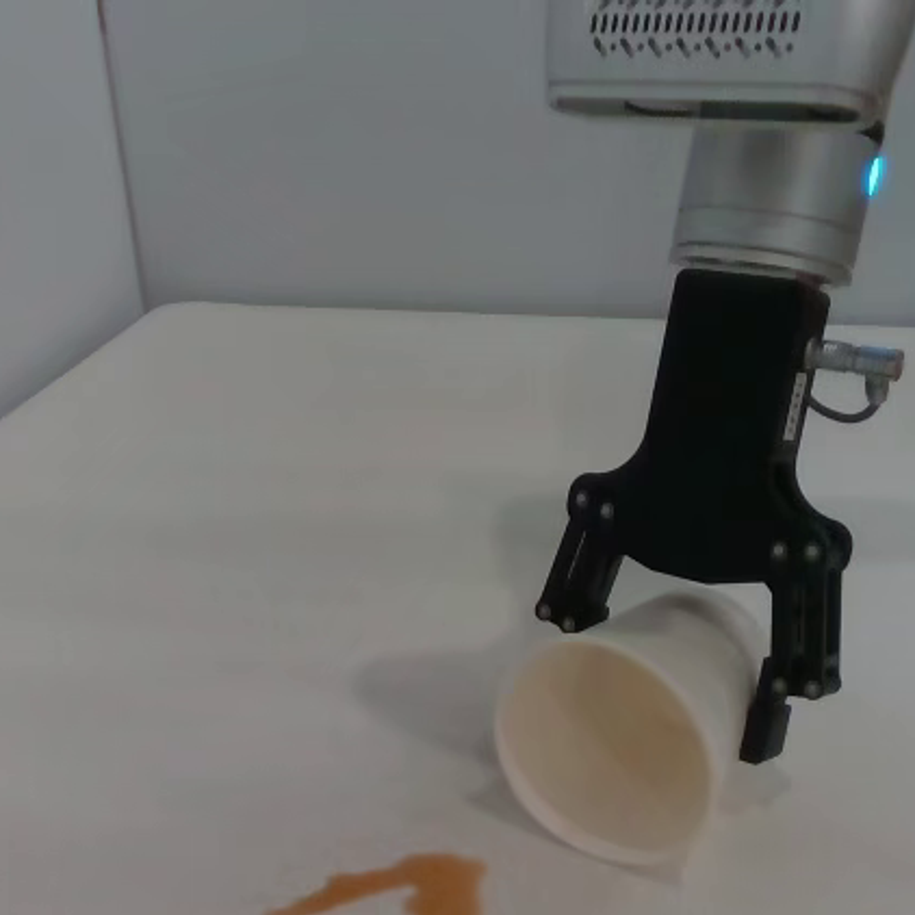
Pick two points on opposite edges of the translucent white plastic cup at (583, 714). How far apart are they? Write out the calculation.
True span ~ 7.8 cm
Opposite edges: (496, 698), (739, 745)
Span in pixels = sqrt((739 - 496)**2 + (745 - 698)**2) = 248 px
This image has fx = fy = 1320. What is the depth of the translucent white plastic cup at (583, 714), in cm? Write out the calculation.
Depth = focal length * true span / span in pixels = 1320 * 7.8 / 248 = 41.5 cm
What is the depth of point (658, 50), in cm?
34.2
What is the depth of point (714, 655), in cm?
41.1
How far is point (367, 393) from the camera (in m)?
0.78
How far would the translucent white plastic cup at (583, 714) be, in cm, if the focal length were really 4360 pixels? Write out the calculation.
Depth = focal length * true span / span in pixels = 4360 * 7.8 / 248 = 137.1 cm
